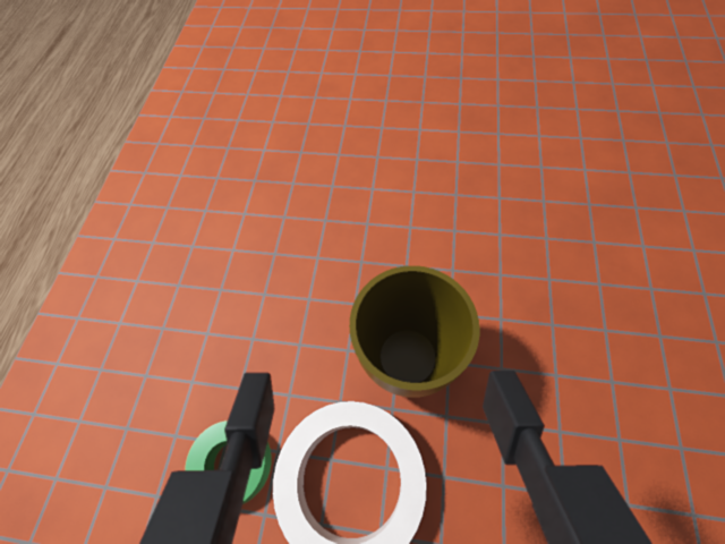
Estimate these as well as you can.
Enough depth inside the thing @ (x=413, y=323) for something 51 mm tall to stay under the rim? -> yes
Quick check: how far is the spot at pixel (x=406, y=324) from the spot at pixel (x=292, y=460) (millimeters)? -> 140
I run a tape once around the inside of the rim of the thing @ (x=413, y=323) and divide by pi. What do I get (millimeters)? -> 75
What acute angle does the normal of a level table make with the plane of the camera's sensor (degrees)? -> 64
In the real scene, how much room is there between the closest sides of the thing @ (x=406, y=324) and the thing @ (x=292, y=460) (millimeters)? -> 15
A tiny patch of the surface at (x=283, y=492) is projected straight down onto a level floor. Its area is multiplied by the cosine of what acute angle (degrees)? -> 0
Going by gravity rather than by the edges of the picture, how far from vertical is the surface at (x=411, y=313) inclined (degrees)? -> 15
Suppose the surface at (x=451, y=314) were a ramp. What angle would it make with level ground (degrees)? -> 85
